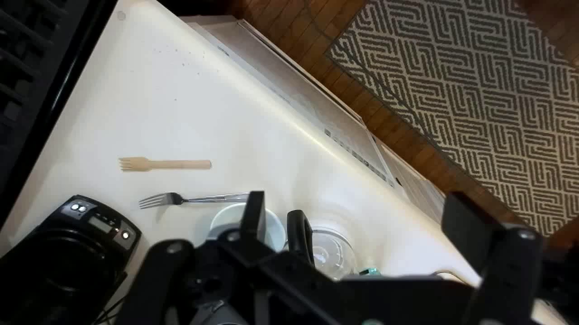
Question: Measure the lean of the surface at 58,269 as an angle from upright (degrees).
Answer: 85

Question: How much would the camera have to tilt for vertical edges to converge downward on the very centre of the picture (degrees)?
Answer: 24

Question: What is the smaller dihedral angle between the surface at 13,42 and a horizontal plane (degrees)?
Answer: 12

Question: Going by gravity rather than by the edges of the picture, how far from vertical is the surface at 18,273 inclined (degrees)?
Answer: 61

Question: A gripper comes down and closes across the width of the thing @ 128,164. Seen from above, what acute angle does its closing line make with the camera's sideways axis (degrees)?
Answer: 85

